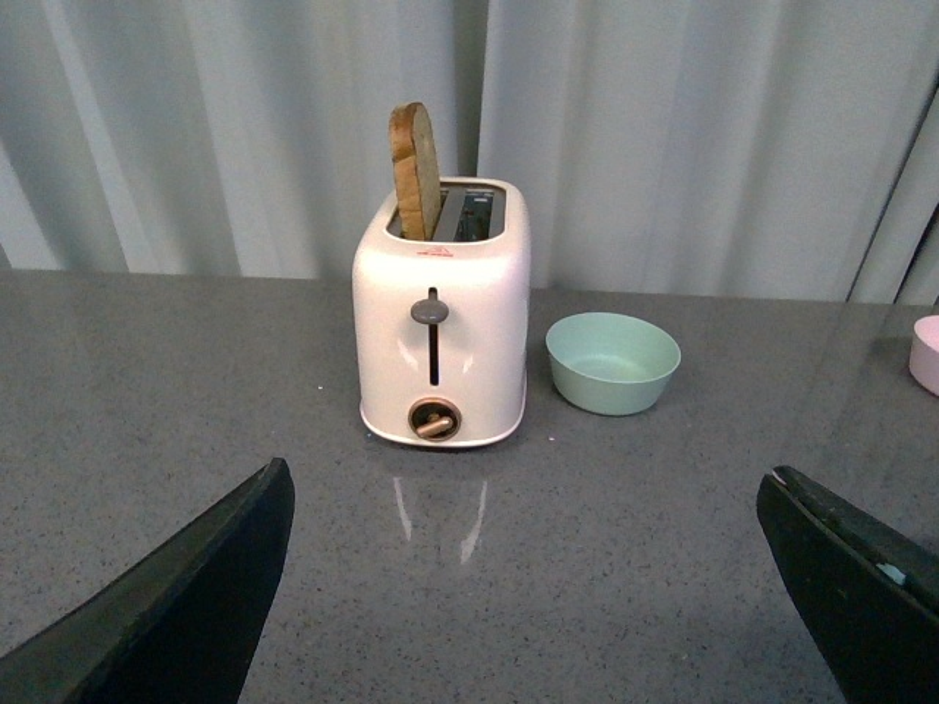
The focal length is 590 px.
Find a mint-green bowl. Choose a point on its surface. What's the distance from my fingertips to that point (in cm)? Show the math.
Where the fingertips would meet: pixel (520, 483), depth ≈ 10.2 cm
Mint-green bowl: pixel (614, 363), depth ≈ 57.1 cm
Ahead = object depth − fingertip depth = 57.1 − 10.2 = 46.9 cm
Right of the fingertips ≈ 13.2 cm
Down from the fingertips ≈ -1.9 cm
Straight-line distance = √(ahead² + right² + down²) = √(46.9² + 13.2² + (-1.9)²) = 48.8 cm
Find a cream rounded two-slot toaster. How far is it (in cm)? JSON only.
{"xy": [442, 301], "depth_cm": 37.9}
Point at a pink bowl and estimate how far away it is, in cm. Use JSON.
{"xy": [925, 355], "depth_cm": 55.9}
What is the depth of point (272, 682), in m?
0.308
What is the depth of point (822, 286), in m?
0.711
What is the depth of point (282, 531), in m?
0.097
